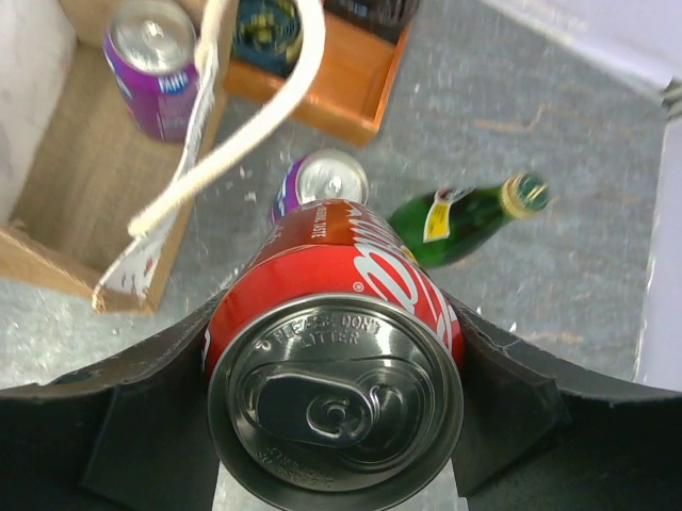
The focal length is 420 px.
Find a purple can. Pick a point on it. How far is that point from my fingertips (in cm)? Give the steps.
Where the fingertips would meet: pixel (335, 304), depth ≈ 14.9 cm
Purple can: pixel (327, 175), depth ≈ 29.7 cm
Forward = object depth - fingertip depth = 29.7 - 14.9 = 14.8 cm
Right of the fingertips ≈ -0.8 cm
Down from the fingertips ≈ -7.5 cm
Straight-line distance = √(forward² + right² + down²) = √(14.8² + (-0.8)² + (-7.5)²) = 16.6 cm
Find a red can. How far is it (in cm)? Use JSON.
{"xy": [333, 245], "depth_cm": 10.0}
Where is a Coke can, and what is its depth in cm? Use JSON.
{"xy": [335, 343], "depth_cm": 8.7}
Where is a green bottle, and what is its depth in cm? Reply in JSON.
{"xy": [443, 224], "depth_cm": 31.6}
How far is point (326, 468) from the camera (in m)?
0.092
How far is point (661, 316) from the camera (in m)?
0.537
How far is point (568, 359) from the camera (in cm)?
47.5
